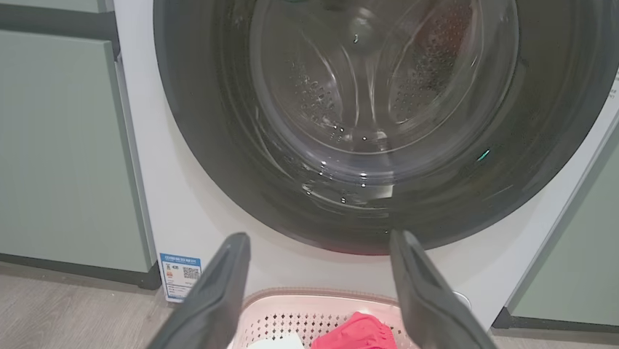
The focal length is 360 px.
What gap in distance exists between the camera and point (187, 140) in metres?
0.46

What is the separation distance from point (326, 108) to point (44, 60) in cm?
36.1

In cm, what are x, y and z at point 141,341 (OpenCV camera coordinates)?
(-30.4, 29.9, 61.9)

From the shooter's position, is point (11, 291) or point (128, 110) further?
point (11, 291)

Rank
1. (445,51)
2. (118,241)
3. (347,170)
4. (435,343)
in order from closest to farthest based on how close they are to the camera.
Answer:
(435,343)
(445,51)
(347,170)
(118,241)

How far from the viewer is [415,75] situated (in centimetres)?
45.9

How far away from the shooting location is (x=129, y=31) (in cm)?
43.8

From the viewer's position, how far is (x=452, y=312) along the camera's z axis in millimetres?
68

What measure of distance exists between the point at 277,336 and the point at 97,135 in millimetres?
409

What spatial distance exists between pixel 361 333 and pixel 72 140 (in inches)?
19.96

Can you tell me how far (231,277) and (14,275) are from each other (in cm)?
89.9

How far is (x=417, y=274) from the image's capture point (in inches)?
3.25

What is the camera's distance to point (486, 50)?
0.41 metres

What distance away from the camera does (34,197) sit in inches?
22.92

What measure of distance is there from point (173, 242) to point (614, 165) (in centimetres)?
66.9

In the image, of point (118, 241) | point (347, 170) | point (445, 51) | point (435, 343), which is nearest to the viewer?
point (435, 343)

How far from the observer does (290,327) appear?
22.49 inches

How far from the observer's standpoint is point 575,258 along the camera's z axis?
547mm

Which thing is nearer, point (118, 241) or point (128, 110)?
point (128, 110)

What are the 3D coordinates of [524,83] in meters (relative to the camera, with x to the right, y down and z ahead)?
(0.243, -0.103, 0.402)

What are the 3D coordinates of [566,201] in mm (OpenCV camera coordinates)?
(380, 38, 498)

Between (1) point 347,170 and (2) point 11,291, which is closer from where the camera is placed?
(1) point 347,170

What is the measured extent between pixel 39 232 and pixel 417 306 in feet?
2.40
